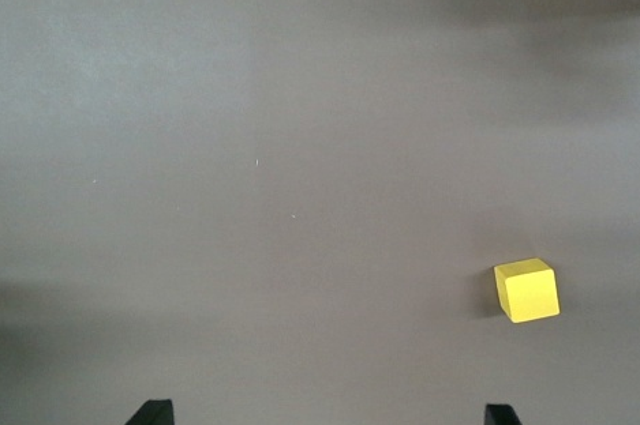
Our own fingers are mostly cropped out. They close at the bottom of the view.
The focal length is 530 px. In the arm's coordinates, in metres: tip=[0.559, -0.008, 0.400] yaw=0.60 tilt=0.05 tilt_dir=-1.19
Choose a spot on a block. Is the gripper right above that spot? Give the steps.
Block: pixel (527, 281)
Where the gripper would land: (358, 220)
Error right in the image ≈ 0.168 m
Error up in the image ≈ -0.057 m
Image right, in the arm's axes = (cos(yaw), sin(yaw)) = (cos(0.60), sin(0.60)) = (0.825, 0.565)
Image up, in the arm's axes = (-sin(yaw), cos(yaw)) = (-0.565, 0.825)
Move = error right × image right + error up × image up = 0.168 × (0.825, 0.565) + (-0.057) × (-0.565, 0.825) = (0.171, 0.048) m
Target = tip + move = (0.559, -0.008) + (0.171, 0.048) = (0.730, 0.040) m
Length of the move = √(0.171² + 0.048²) = 0.178 m
Lined up (within 0.02 m)? 0.178 ≥ 0.02, so no
